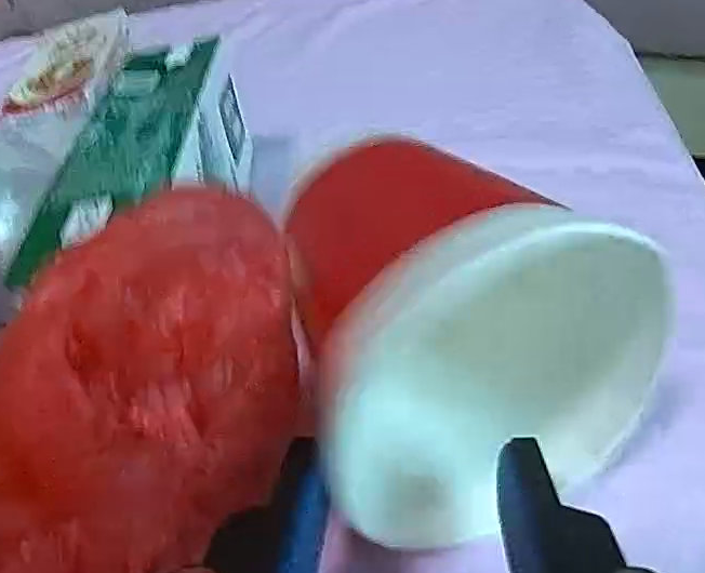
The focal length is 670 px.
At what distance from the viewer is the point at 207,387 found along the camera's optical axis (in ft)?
0.341

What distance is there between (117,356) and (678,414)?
0.130 metres

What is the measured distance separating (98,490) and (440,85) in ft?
0.791

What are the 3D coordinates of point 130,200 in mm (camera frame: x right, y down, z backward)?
(-52, -20, -148)

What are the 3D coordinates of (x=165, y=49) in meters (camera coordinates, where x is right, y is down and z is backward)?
(-0.069, -0.086, -0.226)

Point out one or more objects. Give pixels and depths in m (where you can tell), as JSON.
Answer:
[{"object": "crumpled red plastic bag", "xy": [98, 418], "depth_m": 0.094}, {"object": "red paper cup", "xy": [487, 332]}]

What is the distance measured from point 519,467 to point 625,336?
0.129 ft

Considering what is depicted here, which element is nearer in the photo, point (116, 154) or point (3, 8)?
point (116, 154)

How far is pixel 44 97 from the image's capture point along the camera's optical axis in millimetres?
263

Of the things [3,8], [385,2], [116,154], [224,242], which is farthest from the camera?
[3,8]

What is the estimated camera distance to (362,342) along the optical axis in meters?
0.102

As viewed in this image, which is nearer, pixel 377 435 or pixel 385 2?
pixel 377 435

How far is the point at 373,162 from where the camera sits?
5.50 inches

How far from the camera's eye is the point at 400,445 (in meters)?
0.117

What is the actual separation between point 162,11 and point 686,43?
1.315 feet

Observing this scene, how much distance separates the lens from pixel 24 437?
9.1 centimetres

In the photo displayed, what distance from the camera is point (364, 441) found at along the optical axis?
0.366ft

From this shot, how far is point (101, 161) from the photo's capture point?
167 millimetres
